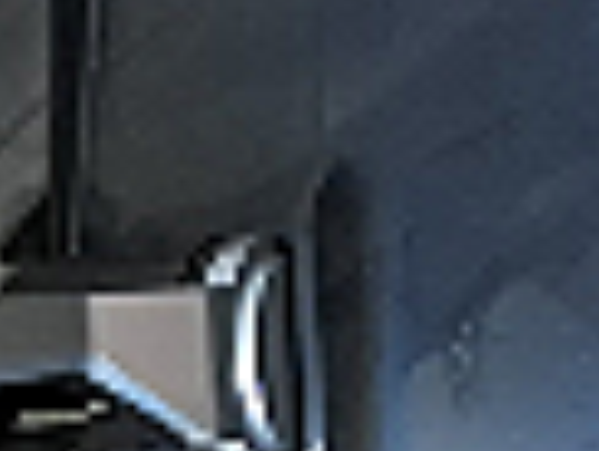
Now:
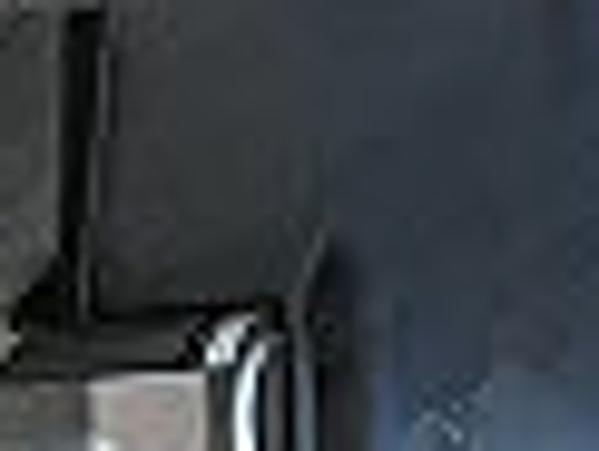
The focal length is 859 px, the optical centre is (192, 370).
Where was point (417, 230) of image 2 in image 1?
[424, 147]
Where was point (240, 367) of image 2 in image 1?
[241, 291]
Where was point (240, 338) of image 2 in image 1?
[240, 261]
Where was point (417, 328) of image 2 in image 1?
[424, 249]
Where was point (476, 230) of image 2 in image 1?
[485, 145]
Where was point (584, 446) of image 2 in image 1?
out of view
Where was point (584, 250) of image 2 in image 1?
out of view
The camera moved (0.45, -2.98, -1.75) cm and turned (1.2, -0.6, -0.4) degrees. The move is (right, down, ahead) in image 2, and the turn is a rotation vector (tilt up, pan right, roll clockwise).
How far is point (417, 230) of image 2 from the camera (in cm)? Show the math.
In image 1: (424, 147)
Lens distortion: small
Without the rotation = (424, 147) rotated by (-1.2, 0.6, 0.4) degrees = (434, 167)
Disparity in y = 167 - 230 = -63 px
Pixels from centre = 167 - 370 = -203 px
Depth = (focal length * move down - pixels from centre * move ahead) / disparity = (859 * (-2.98) - (-203) * (-1.75)) / (-63) = (-2559.82 - 355.25) / (-63) = -2915.07 / (-63) = 46.3 cm
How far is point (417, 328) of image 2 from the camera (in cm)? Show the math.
In image 1: (424, 249)
Lens distortion: small
Without the rotation = (424, 249) rotated by (-1.2, 0.6, 0.4) degrees = (434, 269)
Disparity in y = 269 - 328 = -59 px
Pixels from centre = 269 - 370 = -101 px
Depth = (focal length * move down - pixels from centre * move ahead) / disparity = (859 * (-2.98) - (-101) * (-1.75)) / (-59) = (-2559.82 - 176.75) / (-59) = -2736.57 / (-59) = 46.4 cm
